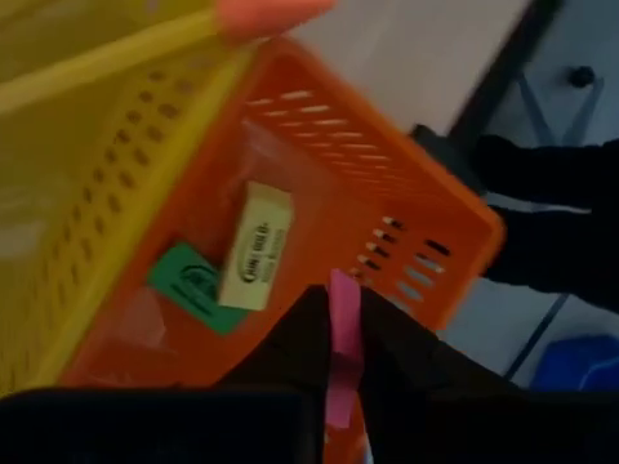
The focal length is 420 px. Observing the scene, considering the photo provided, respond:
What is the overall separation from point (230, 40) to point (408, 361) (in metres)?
0.075

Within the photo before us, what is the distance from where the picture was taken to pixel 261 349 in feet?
0.228

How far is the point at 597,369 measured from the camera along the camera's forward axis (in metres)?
1.644

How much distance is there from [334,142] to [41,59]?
0.317ft

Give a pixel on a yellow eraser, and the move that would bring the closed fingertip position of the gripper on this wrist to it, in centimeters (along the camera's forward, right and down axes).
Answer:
(254, 245), offset (5.6, -3.0, -1.5)

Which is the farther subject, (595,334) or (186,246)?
(595,334)

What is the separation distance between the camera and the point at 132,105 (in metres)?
0.129

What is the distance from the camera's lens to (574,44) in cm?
128.3

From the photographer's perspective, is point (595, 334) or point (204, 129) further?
point (595, 334)

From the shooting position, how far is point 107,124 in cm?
14.1

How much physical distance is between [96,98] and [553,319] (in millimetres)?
1982

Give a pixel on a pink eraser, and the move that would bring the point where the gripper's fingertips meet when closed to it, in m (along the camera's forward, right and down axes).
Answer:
(342, 286), offset (-0.011, -0.001, -0.007)

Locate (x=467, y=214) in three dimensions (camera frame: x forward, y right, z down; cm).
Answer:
(15.5, 5.8, -0.6)

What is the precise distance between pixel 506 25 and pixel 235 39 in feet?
0.566

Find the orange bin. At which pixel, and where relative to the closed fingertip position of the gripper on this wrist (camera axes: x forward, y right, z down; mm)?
(406, 193), offset (57, 30, -35)

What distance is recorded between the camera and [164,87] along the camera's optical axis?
11.5 cm

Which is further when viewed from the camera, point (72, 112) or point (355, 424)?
point (355, 424)

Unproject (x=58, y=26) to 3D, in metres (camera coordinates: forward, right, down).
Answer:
(0.126, -0.077, -0.063)

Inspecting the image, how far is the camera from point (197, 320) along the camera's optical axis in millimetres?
179

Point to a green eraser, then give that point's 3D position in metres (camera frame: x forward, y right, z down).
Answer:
(196, 280), at (0.164, -0.045, 0.019)

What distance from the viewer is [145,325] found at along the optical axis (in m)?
0.169
